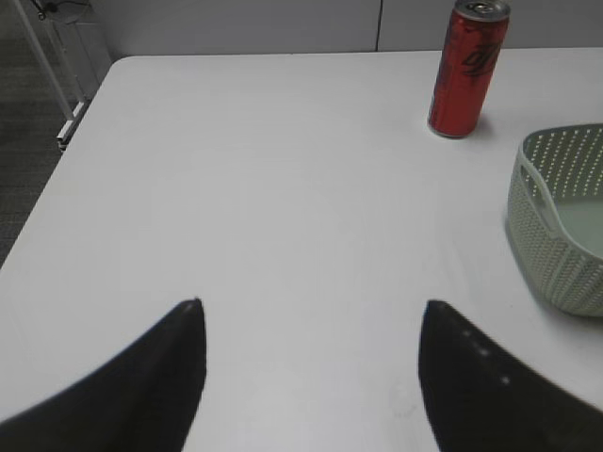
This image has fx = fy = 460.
Prompt: Looking down from my wrist, is the basket located at (566, 254) off to my left?
Response: no

Prompt: Let me know the depth of the basket located at (566, 254).
Response: The distance between the lens and the basket located at (566, 254) is 34.9 cm.

